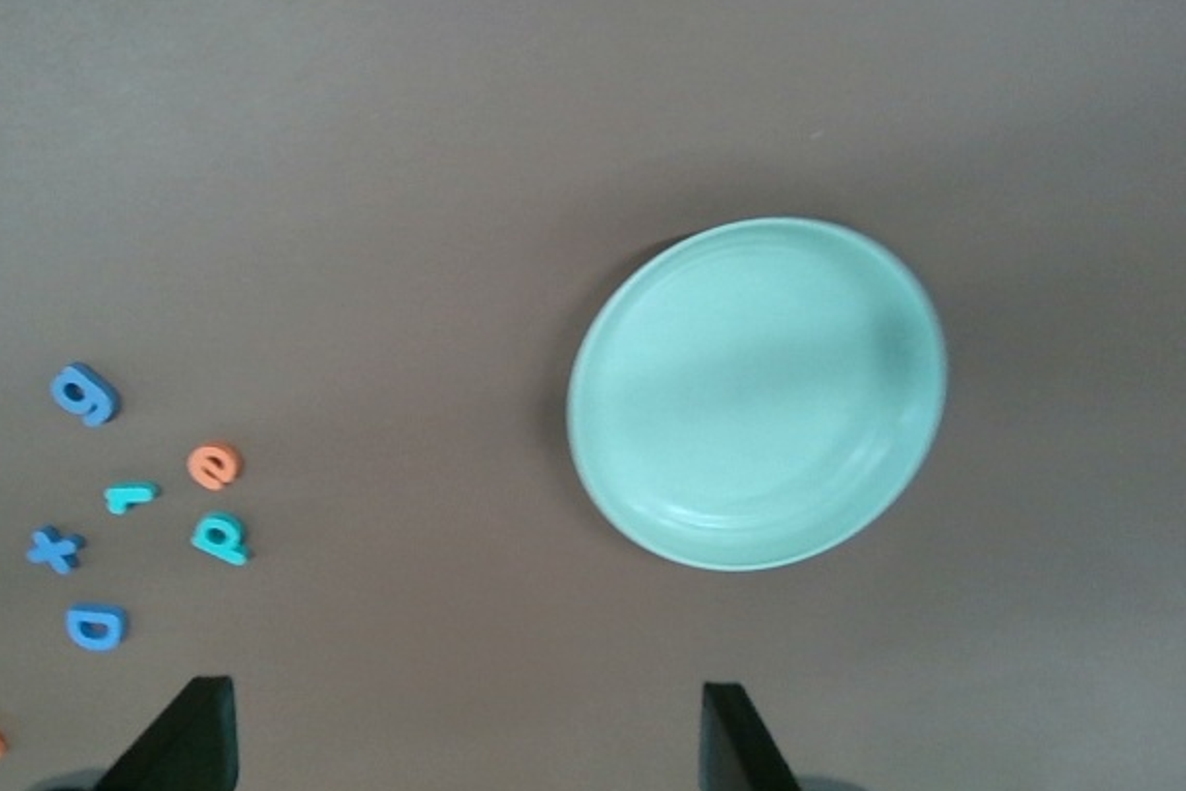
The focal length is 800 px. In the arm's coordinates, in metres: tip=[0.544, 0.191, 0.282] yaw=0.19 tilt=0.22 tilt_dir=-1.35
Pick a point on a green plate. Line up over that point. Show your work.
Green plate: pixel (756, 394)
Going straight down, the gripper lands at: (498, 346)
Offset right in the image: about 0.141 m
Offset up in the image: about -0.027 m
Image right, in the arm's axes = (cos(yaw), sin(yaw)) = (cos(0.19), sin(0.19)) = (0.982, 0.189)
Image up, in the arm's axes = (-sin(yaw), cos(yaw)) = (-0.189, 0.982)
Move = offset right * image right + offset up * image up = 0.141 * (0.982, 0.189) + (-0.027) * (-0.189, 0.982) = (0.144, 0.000) m
Target = tip + move = (0.544, 0.191) + (0.144, 0.000) = (0.688, 0.191) m
Length of the move = sqrt(0.144^2 + 0.000^2) = 0.144 m
Lined up already (within 0.02 m)? 0.144 >= 0.02, so no
